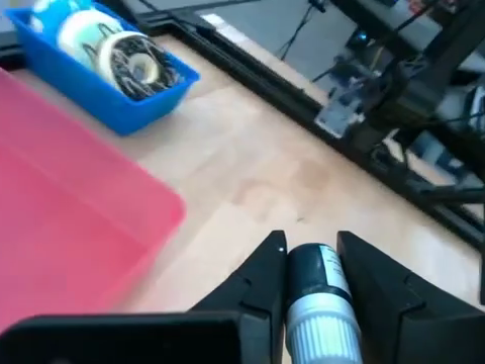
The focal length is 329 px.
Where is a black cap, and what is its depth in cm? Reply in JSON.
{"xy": [316, 294], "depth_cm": 7.6}
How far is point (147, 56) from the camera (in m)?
0.35
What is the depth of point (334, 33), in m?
3.99
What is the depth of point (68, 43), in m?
0.31
